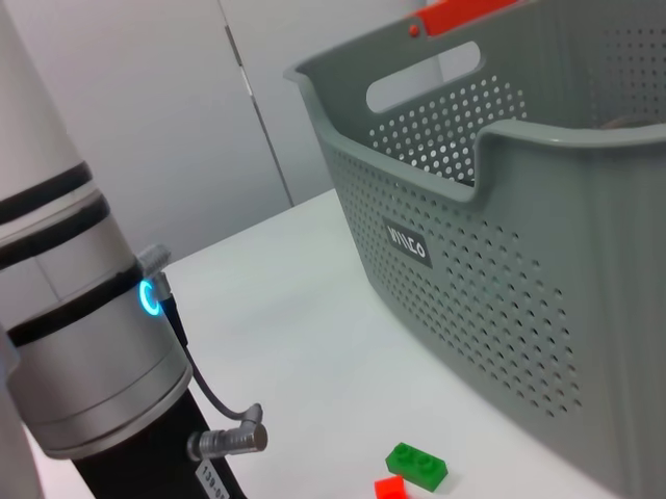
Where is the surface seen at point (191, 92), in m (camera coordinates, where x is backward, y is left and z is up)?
(-0.767, 0.178, 0.195)

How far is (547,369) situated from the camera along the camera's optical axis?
295 mm

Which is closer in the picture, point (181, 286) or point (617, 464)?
point (617, 464)

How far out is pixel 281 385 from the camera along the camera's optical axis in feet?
1.53

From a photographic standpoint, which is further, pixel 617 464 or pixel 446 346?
pixel 446 346

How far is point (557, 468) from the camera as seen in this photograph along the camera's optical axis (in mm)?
331

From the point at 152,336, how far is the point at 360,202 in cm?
21.2

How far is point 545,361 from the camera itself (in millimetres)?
293

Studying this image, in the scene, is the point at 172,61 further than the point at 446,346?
Yes

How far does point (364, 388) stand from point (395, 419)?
4.2cm

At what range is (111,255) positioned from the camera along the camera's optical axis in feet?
0.80

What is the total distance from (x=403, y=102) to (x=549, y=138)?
0.34 m

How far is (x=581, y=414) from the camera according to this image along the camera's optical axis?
288 mm

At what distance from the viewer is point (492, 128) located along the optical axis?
0.23 m

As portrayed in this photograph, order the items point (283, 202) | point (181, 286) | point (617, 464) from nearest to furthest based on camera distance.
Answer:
point (617, 464), point (181, 286), point (283, 202)

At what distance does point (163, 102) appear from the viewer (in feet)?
2.50

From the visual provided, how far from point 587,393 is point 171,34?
2.068ft

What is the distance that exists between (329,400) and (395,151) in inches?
8.82

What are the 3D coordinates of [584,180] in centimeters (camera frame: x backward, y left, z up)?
(-21.1, -8.1, 2.4)

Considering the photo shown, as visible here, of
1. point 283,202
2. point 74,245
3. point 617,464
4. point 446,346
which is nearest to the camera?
point 74,245

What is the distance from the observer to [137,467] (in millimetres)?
253

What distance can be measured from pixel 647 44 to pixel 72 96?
59.5 cm

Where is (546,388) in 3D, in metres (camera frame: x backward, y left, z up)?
(-0.305, -0.100, -0.065)
